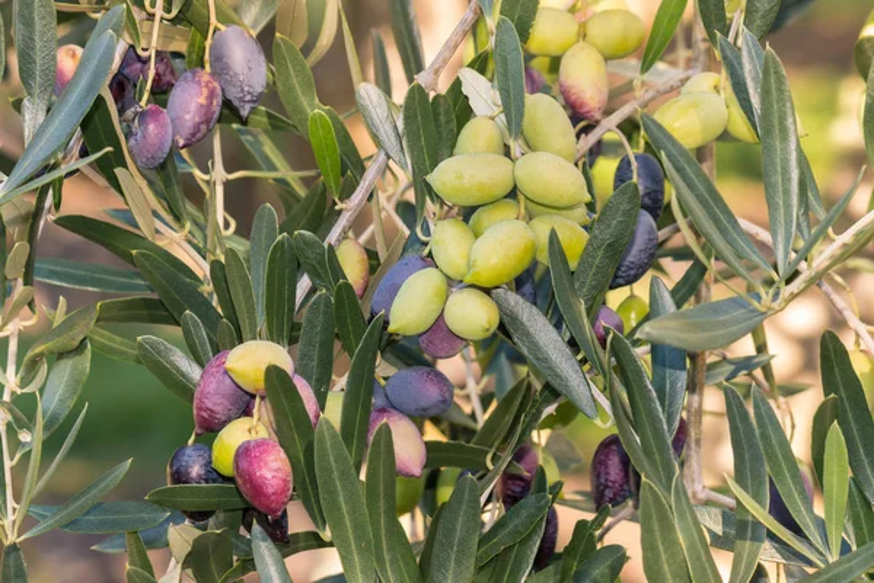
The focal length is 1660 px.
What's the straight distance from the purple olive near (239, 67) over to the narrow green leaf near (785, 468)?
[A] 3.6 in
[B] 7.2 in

[B] 7.2 in

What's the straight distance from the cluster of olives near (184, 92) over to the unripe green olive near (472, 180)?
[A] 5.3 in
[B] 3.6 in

[B] 3.6 in

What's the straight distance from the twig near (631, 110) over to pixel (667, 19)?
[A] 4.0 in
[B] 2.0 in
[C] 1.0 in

[B] 2.0 in

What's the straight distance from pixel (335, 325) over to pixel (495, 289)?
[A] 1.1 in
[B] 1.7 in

[B] 1.7 in

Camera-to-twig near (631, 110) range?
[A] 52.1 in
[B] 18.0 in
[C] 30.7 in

[B] 18.0 in

